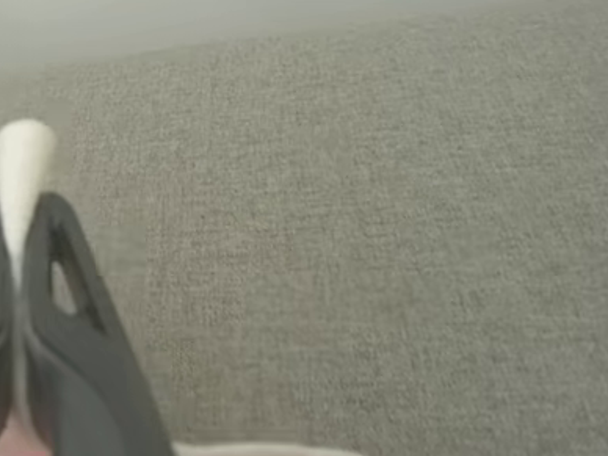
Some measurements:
Of the spot at <342, 389> and the spot at <550, 91>, the camera is farther from the spot at <550, 91>.
The estimated depth of the spot at <246, 188> from the camera is 246 mm.
Seen from the camera, the spot at <80, 41> lies further off than the spot at <401, 254> by about 238 mm.
The estimated depth of the spot at <151, 275> from the camera is 223 mm.
The Euclidean distance from the spot at <171, 101> to the spot at <550, 91> measures 122 mm.
